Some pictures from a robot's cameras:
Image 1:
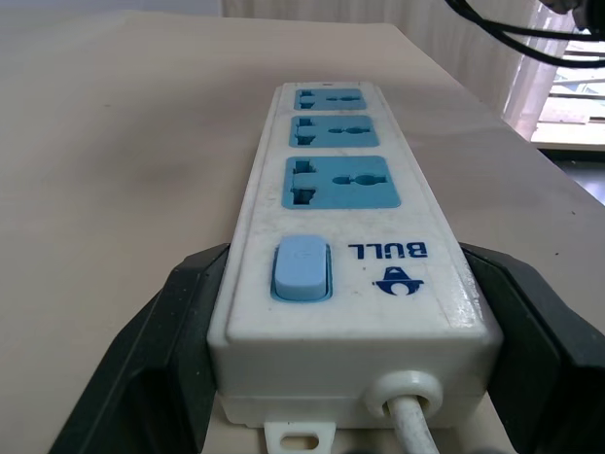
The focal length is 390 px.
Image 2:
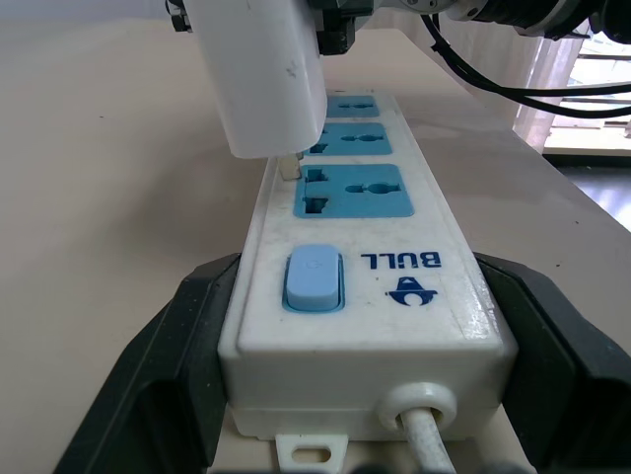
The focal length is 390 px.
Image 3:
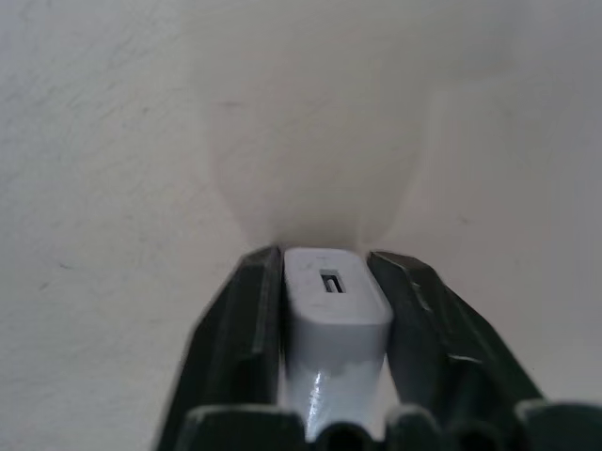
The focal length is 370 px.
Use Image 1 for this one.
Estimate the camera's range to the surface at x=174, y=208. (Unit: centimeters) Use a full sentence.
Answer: Along the camera's viewing axis, the surface at x=174, y=208 is 16.6 centimeters out.
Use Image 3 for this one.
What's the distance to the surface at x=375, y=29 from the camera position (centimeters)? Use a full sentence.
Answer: The surface at x=375, y=29 sits 8.9 centimeters from the camera.
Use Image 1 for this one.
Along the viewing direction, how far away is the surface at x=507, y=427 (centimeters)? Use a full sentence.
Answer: The z-distance from the camera to the surface at x=507, y=427 is 7.2 centimeters.
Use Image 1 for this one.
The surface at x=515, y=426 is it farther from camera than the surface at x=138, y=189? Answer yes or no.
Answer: No.
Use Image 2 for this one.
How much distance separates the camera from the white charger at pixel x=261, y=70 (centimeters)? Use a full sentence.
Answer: The camera sees the white charger at pixel x=261, y=70 at a depth of 7.9 centimeters.
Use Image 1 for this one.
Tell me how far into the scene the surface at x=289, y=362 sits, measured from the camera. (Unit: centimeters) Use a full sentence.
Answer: In camera coordinates, the surface at x=289, y=362 has a depth of 7.5 centimeters.
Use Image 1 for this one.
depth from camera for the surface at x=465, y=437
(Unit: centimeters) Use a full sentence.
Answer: The camera depth at the surface at x=465, y=437 is 8.9 centimeters.
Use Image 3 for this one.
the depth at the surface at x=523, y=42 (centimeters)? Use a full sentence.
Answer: The surface at x=523, y=42 has a depth from the camera of 9.5 centimeters.
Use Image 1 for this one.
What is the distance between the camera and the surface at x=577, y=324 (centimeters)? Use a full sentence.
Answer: Seen from the camera, the surface at x=577, y=324 lies at a depth of 6.4 centimeters.
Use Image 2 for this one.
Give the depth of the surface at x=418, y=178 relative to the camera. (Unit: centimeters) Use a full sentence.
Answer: The camera is separated from the surface at x=418, y=178 by 12.6 centimeters.
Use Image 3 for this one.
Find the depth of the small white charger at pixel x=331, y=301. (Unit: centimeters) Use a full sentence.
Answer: By my estimate, the small white charger at pixel x=331, y=301 is 8.1 centimeters from the camera.
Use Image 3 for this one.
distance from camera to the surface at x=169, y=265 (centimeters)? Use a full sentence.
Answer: Seen from the camera, the surface at x=169, y=265 lies at a depth of 10.5 centimeters.
